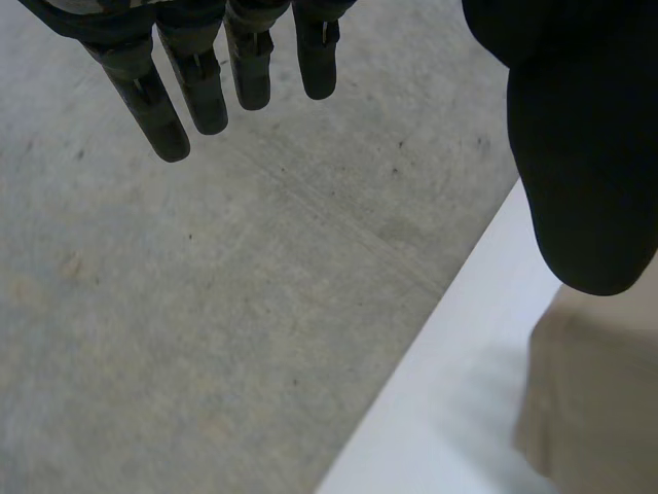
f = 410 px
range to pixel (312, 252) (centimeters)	53.5
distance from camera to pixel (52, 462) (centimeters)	47.2
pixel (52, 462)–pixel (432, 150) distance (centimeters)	62.0
